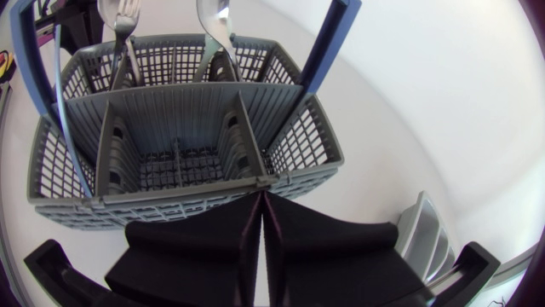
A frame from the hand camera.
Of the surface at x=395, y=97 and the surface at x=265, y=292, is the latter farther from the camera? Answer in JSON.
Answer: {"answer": false}
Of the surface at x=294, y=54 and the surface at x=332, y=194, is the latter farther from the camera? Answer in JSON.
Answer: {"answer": false}
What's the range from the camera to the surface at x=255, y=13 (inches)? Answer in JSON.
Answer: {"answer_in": 20.6}
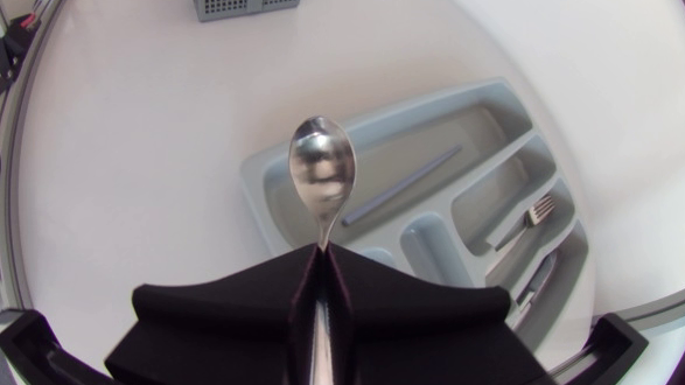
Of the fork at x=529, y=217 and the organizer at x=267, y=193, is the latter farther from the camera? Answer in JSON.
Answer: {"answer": false}
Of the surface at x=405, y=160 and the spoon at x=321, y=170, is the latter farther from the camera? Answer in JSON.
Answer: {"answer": false}
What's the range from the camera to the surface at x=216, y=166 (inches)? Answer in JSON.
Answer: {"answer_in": 7.8}
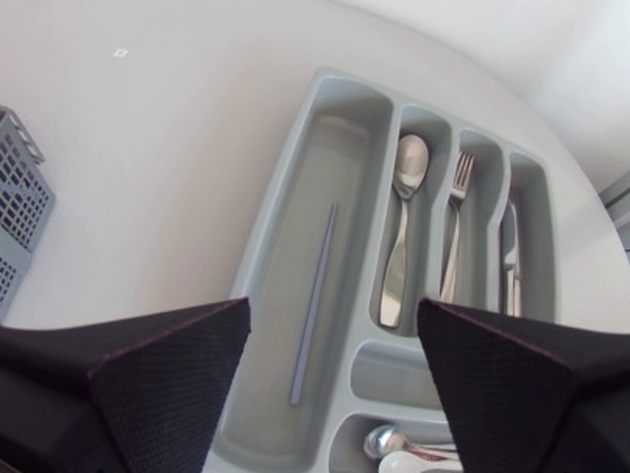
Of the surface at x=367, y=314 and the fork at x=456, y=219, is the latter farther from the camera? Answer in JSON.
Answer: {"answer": true}
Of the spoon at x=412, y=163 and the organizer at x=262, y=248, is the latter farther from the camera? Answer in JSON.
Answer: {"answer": false}
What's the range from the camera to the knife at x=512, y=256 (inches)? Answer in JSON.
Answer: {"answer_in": 13.0}
